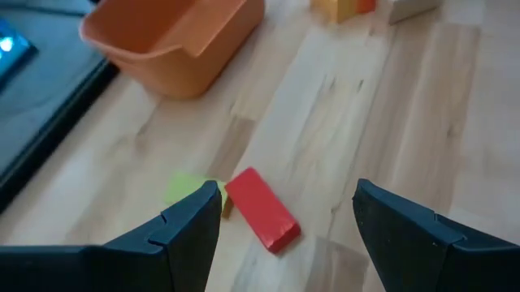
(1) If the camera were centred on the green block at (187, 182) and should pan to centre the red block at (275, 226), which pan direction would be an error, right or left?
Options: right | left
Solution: left
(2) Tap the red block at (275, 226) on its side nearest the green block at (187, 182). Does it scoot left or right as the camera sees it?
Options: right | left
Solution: right
